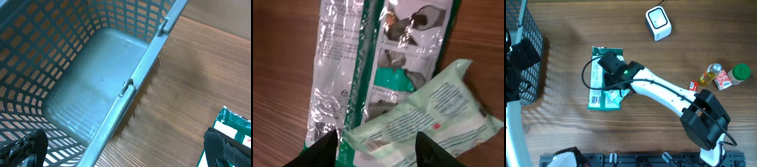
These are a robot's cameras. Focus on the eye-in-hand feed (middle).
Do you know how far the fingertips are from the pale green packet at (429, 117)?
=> About 54 millimeters
